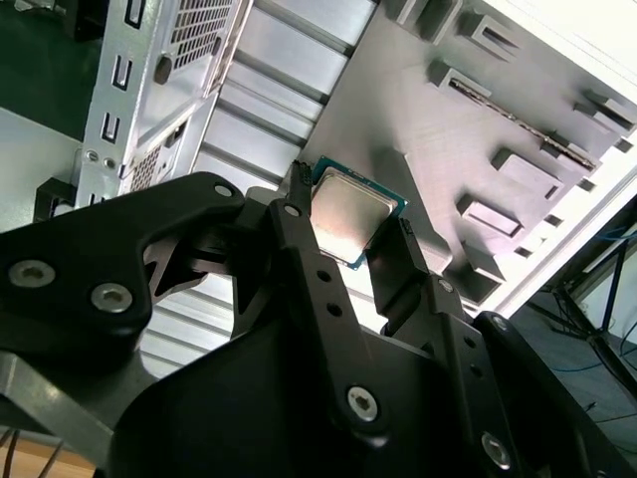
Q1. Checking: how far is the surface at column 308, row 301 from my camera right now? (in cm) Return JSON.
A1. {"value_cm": 8}

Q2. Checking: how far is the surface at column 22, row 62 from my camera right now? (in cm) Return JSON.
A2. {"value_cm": 26}

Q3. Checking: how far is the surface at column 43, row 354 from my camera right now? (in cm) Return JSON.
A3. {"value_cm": 6}

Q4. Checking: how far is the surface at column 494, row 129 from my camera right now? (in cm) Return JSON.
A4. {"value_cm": 31}

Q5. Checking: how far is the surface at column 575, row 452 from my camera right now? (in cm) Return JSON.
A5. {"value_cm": 8}

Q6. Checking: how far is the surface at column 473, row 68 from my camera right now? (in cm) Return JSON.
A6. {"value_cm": 29}

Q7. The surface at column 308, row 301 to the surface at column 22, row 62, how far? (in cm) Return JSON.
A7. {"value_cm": 30}

